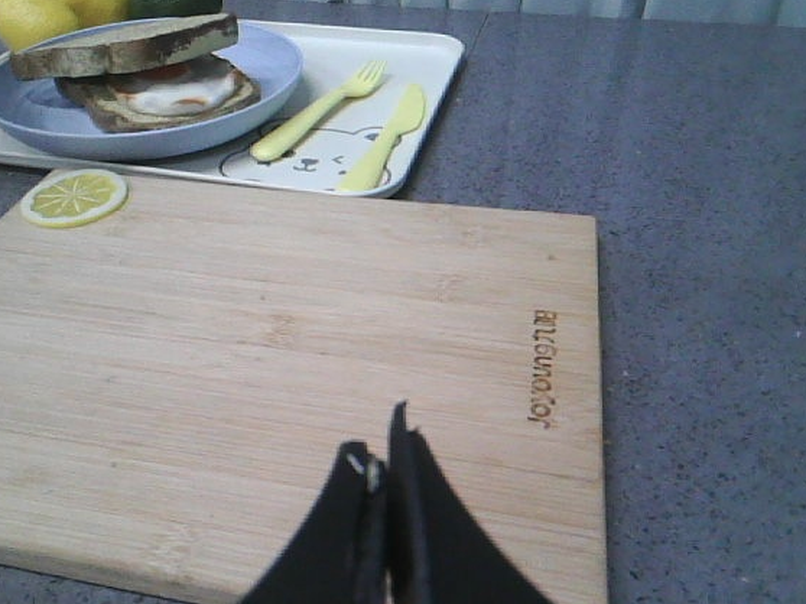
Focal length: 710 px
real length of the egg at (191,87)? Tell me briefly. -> At its longest, the egg at (191,87) measures roughly 76 mm.
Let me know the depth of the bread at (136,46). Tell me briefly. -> The camera depth at the bread at (136,46) is 443 mm.
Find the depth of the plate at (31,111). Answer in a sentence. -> From the lens, the plate at (31,111) is about 506 mm away.
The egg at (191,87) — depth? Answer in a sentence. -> As far as I can tell, the egg at (191,87) is 469 mm from the camera.
